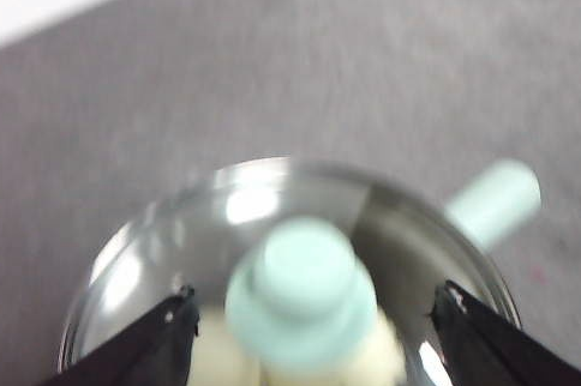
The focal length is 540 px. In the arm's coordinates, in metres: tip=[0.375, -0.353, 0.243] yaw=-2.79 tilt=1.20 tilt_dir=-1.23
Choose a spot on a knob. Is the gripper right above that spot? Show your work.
Knob: pixel (299, 290)
Spot straight below the gripper: (317, 379)
Gap right in the image ≈ -0.006 m
Gap up in the image ≈ 0.014 m
Image right, in the arm's axes = (cos(yaw), sin(yaw)) = (cos(-2.79), sin(-2.79)) = (-0.939, -0.344)
Image up, in the arm's axes = (-sin(yaw), cos(yaw)) = (0.344, -0.939)
Move = gap right × image right + gap up × image up = -0.006 × (-0.939, -0.344) + 0.014 × (0.344, -0.939) = (0.010, -0.011) m
Goal = tip + move = (0.375, -0.353) + (0.010, -0.011) = (0.385, -0.364) m
Distance to move = √(0.010² + (-0.011)²) = 0.015 m
Lined up (within 0.02 m)? 0.015 < 0.02, so yes
